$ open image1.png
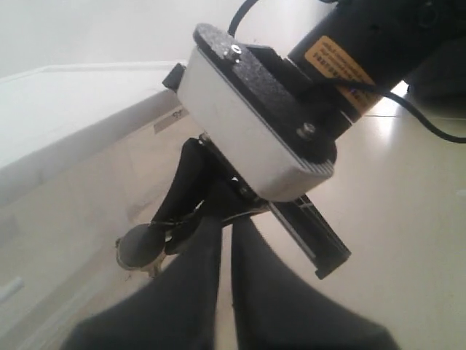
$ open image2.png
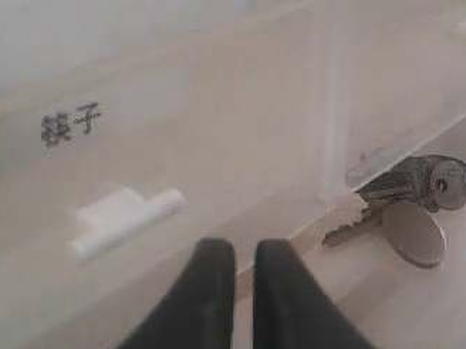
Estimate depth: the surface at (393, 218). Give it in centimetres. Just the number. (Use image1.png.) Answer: 46.4
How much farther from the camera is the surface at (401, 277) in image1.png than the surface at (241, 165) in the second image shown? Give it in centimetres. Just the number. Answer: 20.2
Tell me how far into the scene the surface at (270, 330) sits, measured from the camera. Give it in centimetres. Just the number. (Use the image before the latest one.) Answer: 5.5
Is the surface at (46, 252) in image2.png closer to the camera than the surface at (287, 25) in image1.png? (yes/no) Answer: Yes.
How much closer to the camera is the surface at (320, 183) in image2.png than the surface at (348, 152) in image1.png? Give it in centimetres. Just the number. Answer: 44.2
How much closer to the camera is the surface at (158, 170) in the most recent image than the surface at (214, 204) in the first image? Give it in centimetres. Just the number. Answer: 4.4
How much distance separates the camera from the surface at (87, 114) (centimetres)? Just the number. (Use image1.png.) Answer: 21.9
